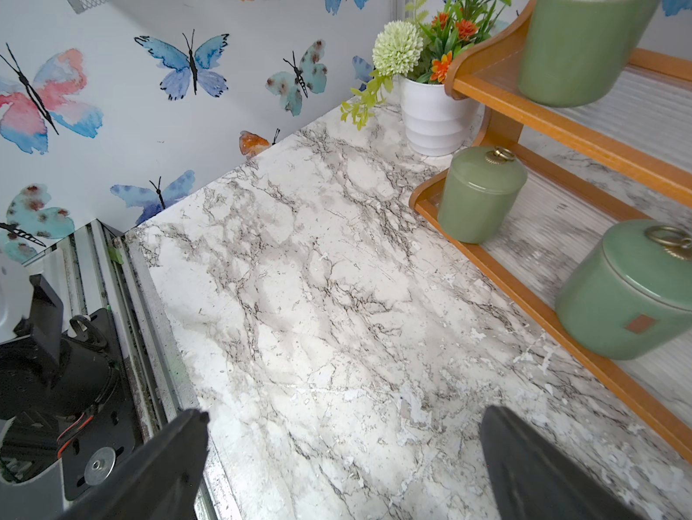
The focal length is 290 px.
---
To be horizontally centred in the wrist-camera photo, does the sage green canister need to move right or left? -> left
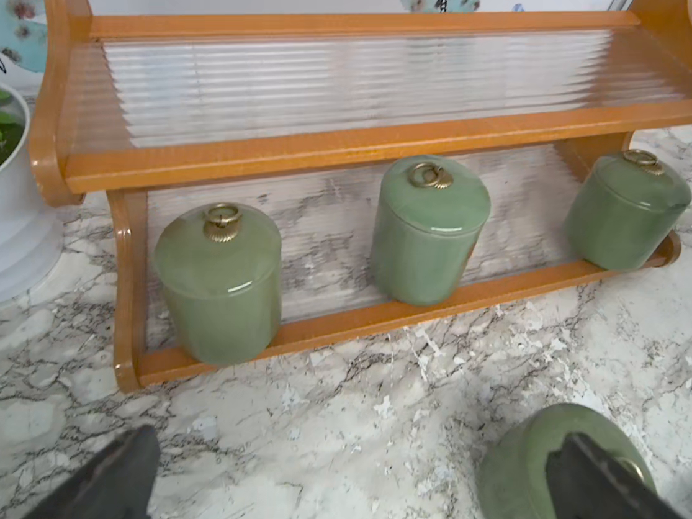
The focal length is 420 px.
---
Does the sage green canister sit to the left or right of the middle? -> right
